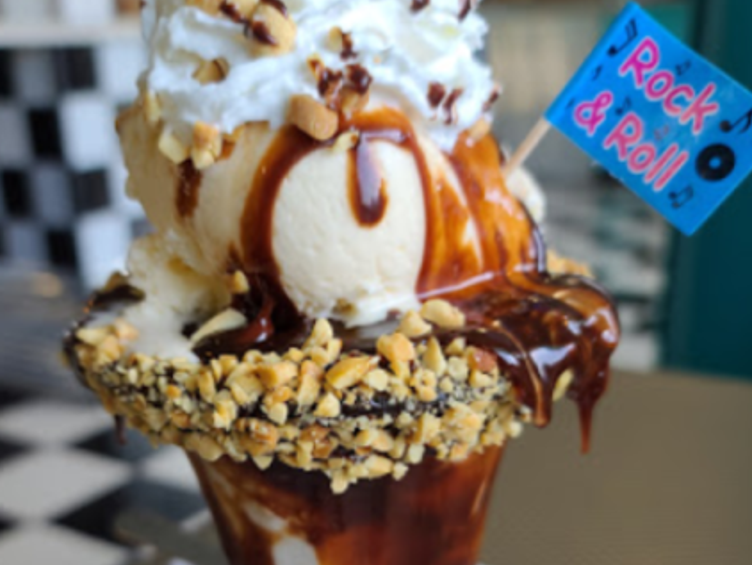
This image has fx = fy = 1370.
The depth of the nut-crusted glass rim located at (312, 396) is 29.1 centimeters.
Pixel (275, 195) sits 31.2 centimeters from the camera.
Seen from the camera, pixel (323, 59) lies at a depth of 31.1 centimeters.
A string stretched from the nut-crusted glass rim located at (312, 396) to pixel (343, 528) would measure 5.0 centimeters.
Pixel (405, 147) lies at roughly 31.7 centimeters from the camera.
